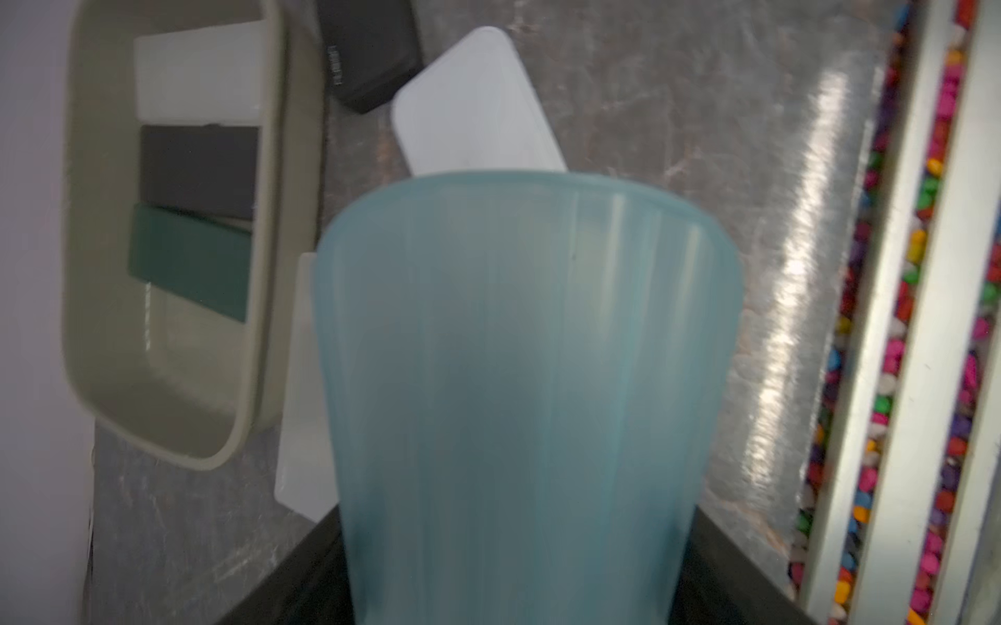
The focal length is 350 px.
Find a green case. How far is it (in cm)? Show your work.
Location: (189, 254)
Endpoints: (180, 296), (204, 218)
Apparent size = sqrt((204 - 180)^2 + (296 - 218)^2) = 82 px
Physical size ≈ 7.2 cm
Depth = focal length * physical size / apparent size = 350 * 7.2 / 82 = 30.7 cm
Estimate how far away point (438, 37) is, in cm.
25.2
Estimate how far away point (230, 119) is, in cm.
29.0
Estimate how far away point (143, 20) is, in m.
0.29
